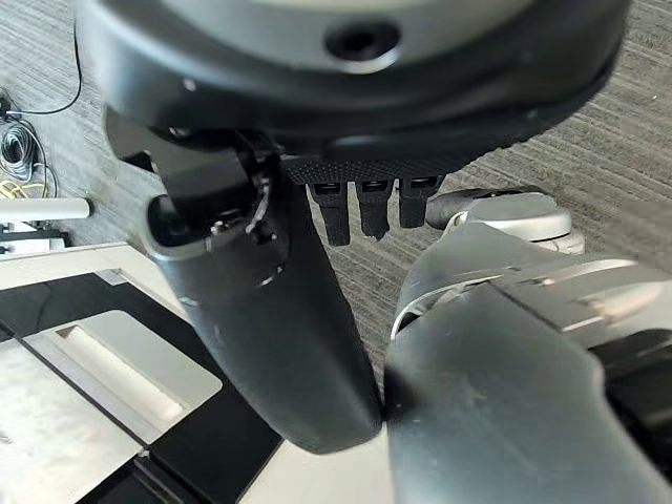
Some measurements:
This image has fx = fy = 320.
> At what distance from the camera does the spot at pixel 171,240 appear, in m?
0.062 m
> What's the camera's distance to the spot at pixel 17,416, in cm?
42.7 cm
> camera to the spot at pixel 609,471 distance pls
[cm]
6.0 cm
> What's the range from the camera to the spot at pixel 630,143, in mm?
500 mm
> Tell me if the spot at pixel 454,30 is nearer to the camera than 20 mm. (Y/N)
N
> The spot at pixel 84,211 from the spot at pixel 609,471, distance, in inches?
45.6 in
